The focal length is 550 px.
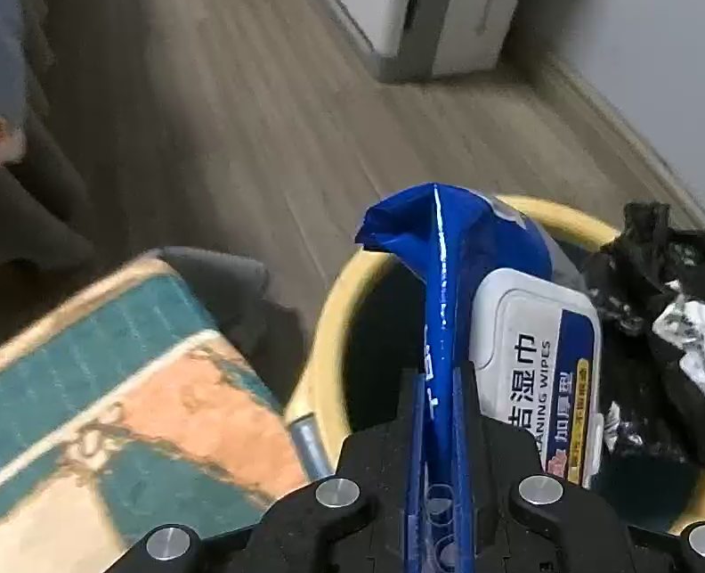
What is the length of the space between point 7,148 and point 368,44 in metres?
0.642

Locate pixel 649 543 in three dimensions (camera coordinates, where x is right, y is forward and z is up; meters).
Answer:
(0.043, 0.068, -0.040)

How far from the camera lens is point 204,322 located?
0.316 m

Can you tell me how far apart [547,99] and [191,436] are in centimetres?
80.4

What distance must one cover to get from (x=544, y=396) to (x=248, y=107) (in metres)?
0.716

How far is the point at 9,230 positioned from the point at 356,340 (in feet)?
1.193

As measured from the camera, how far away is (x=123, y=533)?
0.247 m

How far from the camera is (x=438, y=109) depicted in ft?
2.633

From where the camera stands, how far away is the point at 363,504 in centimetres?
7.8

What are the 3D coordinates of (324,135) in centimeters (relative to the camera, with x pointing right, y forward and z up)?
(-4.2, 74.5, 20.8)

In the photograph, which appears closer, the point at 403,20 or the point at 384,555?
the point at 384,555

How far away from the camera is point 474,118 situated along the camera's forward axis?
80.1cm

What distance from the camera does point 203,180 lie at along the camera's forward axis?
0.681m

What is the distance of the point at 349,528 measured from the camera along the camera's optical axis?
0.076 metres

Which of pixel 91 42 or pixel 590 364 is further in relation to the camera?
pixel 91 42

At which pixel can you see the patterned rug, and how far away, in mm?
(85, 392), 283 mm

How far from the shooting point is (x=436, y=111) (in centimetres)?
79.9

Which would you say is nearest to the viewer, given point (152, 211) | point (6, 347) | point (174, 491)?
point (174, 491)
